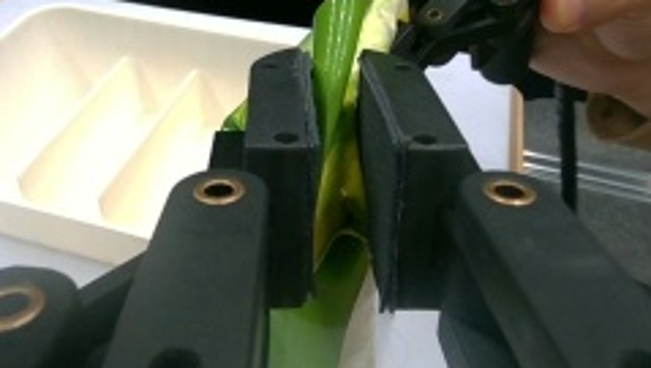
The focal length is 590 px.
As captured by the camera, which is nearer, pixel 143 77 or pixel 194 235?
pixel 194 235

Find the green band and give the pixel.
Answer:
(336,74)

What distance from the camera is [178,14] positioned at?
55.8 cm

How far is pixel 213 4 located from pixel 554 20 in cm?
98.7

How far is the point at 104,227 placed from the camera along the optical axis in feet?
1.00

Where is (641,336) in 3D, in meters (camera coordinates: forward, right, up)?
(0.056, 0.029, -0.014)

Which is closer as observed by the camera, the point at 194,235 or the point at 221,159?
the point at 194,235

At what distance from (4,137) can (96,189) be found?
6.9cm

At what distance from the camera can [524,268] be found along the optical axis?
2.53 inches

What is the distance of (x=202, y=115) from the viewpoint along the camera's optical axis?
1.349 feet

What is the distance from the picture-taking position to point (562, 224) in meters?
0.07

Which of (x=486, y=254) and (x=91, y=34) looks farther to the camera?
(x=91, y=34)

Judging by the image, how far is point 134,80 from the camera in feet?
1.33

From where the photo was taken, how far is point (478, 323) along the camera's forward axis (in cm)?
8.0

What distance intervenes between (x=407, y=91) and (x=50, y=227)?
28.5 centimetres

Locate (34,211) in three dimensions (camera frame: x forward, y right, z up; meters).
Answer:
(0.313, -0.158, -0.015)

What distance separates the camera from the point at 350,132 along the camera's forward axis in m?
0.11
